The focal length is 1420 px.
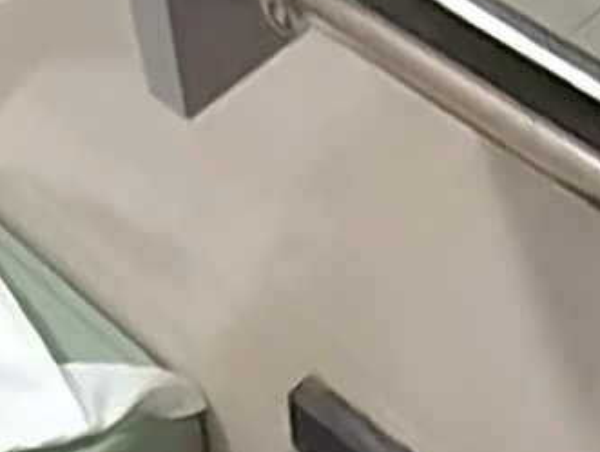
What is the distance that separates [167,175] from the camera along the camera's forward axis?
83.7 cm

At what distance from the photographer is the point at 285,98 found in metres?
0.81

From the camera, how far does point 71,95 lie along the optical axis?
84.2cm

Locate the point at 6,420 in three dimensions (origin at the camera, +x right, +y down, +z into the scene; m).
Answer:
(-0.153, 0.101, 0.734)

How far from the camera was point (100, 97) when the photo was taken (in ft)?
2.75

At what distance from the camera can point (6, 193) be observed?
83.5 centimetres

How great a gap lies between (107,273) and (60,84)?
11.5 cm

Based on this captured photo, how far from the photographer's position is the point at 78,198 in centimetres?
84.1

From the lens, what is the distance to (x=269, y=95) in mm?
813

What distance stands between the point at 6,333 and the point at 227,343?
0.391 feet

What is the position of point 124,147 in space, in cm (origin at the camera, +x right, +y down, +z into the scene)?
(-10.3, -4.5, 83.6)

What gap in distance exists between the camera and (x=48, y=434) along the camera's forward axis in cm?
72.5

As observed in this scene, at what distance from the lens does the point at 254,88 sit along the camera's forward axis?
2.662 ft

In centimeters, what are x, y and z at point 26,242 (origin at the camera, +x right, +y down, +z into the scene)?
(-16.3, 1.0, 84.6)

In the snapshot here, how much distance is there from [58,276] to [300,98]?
0.18 metres
